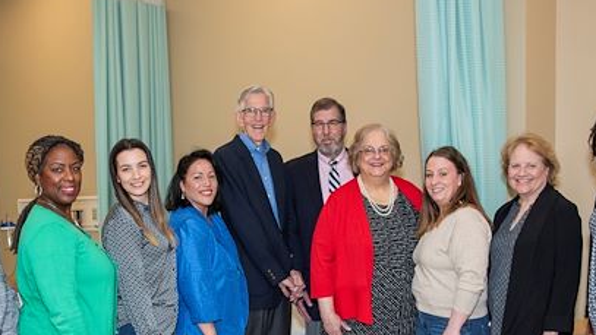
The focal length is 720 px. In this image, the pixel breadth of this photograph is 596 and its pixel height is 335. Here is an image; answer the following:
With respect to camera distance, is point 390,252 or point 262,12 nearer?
point 390,252

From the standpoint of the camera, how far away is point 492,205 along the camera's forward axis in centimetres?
314

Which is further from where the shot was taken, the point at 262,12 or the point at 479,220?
the point at 262,12

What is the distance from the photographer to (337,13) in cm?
395

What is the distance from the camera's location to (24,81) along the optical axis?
5528 millimetres

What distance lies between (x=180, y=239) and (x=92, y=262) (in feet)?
1.78

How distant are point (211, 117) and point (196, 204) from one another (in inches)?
70.5

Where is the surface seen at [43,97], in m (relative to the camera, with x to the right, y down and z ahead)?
(-1.94, -0.53, 5.41)

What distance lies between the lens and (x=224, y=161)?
9.97 ft

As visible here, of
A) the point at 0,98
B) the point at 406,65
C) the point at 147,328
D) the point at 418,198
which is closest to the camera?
the point at 147,328

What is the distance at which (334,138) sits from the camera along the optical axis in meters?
3.22

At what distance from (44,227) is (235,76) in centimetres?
243

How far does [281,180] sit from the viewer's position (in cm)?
318

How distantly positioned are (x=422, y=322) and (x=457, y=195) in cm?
52

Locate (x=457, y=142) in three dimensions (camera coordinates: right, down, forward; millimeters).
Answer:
(691, -105, 3198)

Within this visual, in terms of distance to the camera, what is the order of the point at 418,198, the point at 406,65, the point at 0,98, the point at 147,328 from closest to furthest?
the point at 147,328, the point at 418,198, the point at 406,65, the point at 0,98

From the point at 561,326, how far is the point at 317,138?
4.25 feet

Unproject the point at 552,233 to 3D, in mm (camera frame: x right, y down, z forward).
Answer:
(885, 233, 2556)

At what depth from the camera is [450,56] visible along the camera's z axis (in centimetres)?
323

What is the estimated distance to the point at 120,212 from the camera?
2.55 metres

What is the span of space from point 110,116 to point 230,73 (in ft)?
2.54

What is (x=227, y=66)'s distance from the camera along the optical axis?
445 centimetres

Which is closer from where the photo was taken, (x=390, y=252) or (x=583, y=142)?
(x=390, y=252)
